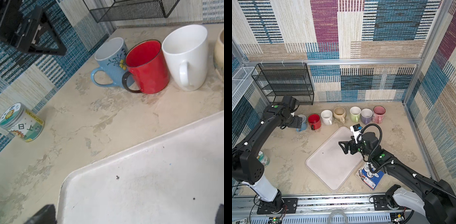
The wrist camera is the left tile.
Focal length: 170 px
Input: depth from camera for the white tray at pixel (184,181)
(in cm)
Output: 24.4 cm
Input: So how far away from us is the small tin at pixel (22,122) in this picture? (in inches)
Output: 20.3 in
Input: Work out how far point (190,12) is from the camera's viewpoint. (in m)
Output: 0.507 m
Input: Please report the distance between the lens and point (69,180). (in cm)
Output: 36.6 cm
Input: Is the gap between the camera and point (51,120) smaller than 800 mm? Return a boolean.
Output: true
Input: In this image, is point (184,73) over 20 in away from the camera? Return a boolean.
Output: false
